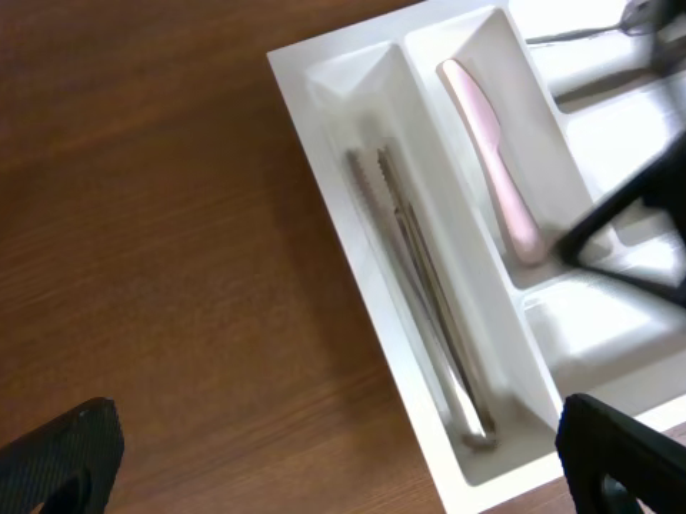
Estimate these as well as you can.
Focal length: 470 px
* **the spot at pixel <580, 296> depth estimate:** 0.356 m
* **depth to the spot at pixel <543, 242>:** 0.356 m
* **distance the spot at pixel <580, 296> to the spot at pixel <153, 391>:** 0.328 m
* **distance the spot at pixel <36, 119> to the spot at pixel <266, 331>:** 0.247 m
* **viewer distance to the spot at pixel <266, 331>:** 0.343 m
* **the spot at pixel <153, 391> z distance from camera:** 0.334 m
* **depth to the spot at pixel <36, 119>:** 0.361 m
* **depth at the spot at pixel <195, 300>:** 0.345 m
